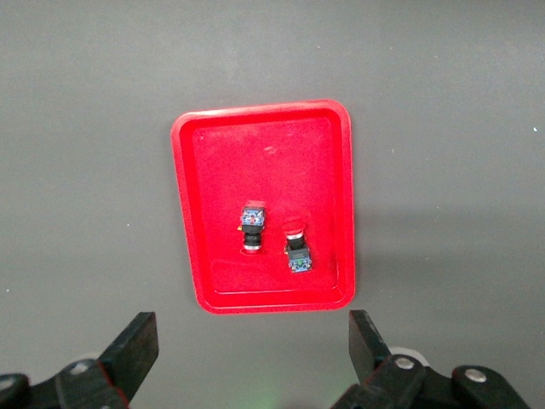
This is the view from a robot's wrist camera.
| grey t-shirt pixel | grey t-shirt not found |
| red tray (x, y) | x=214, y=170 |
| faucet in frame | false |
